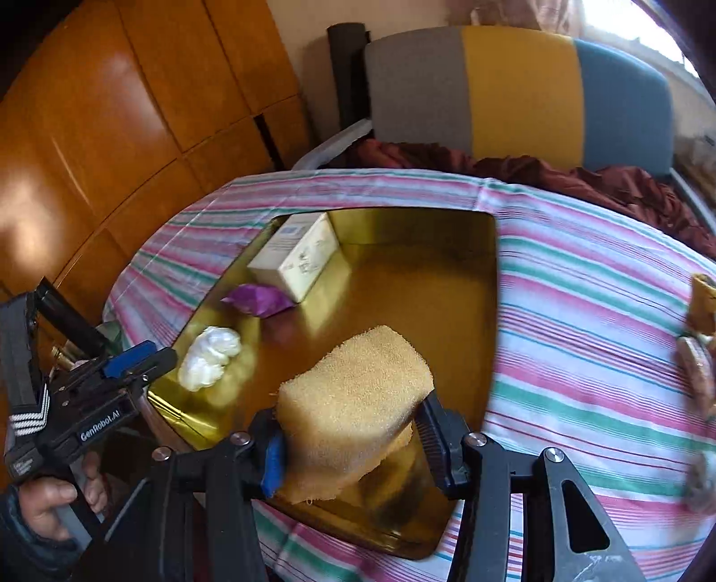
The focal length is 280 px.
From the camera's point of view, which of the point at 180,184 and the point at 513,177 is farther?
the point at 180,184

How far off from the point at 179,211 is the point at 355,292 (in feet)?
2.889

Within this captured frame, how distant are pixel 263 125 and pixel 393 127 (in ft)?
1.923

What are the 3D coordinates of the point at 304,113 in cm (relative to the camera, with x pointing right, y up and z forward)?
(-26.9, 103.1, 114.5)

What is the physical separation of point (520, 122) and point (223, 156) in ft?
3.527

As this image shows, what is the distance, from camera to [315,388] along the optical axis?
95mm

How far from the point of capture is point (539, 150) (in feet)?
1.990

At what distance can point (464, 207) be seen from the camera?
1.091 ft

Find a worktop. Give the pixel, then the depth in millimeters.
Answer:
[581,314], 198 millimeters

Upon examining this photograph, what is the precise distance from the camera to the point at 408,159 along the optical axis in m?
0.508

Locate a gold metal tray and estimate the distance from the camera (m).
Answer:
[402,287], 0.273 m

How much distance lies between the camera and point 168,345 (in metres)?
0.320

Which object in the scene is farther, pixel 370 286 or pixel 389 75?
pixel 389 75

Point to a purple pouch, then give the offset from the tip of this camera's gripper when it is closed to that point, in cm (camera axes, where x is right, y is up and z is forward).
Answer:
[259, 301], offset (-9.7, 4.7, 13.5)

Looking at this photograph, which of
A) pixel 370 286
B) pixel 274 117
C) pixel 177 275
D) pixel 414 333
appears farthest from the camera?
pixel 274 117

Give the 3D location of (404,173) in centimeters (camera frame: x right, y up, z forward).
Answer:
(8.5, 24.2, 43.4)

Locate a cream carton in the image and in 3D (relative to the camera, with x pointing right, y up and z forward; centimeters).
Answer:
[295, 260], at (-6.2, 5.3, 27.5)

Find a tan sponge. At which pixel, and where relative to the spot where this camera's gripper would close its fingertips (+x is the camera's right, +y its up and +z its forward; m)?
(358,403), offset (0.000, 0.004, -0.035)

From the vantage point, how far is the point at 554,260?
0.796 ft

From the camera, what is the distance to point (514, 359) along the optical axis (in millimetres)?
193

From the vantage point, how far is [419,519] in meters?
0.142

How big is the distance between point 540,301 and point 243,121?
122.6 centimetres
